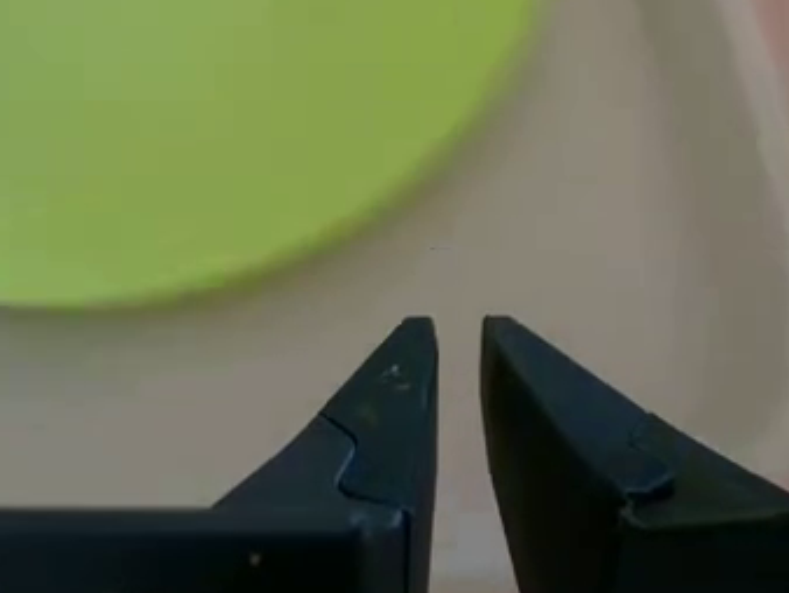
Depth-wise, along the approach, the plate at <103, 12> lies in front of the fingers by 0.12 m.
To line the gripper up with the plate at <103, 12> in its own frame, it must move 0.04 m up.
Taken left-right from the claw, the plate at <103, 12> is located 0.09 m left.
